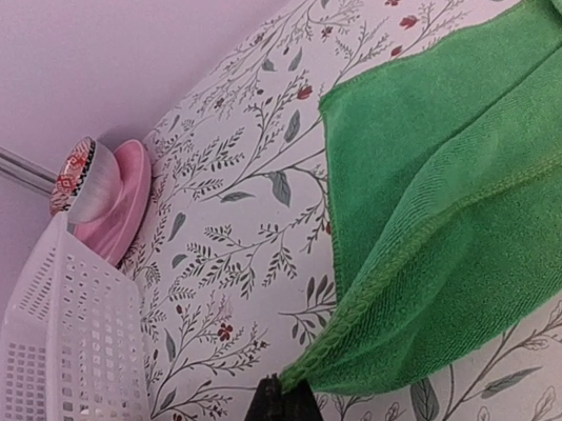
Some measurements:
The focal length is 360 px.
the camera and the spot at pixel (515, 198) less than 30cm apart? Yes
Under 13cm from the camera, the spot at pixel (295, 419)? Yes
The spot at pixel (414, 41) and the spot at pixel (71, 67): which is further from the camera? The spot at pixel (71, 67)
